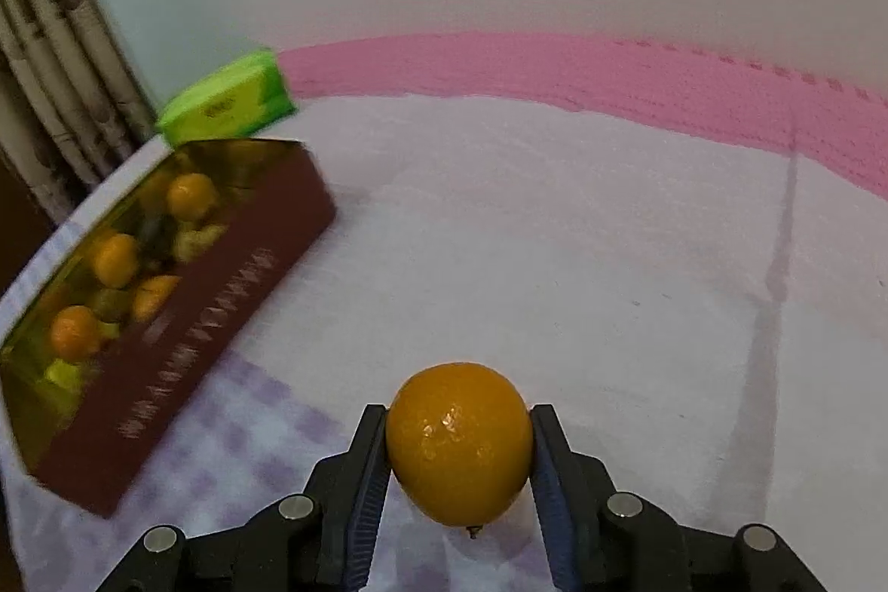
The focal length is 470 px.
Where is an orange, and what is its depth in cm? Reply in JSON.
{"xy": [458, 428], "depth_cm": 9.8}
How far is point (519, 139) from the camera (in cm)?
28.1
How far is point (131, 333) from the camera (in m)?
0.171
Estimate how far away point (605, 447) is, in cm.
14.8
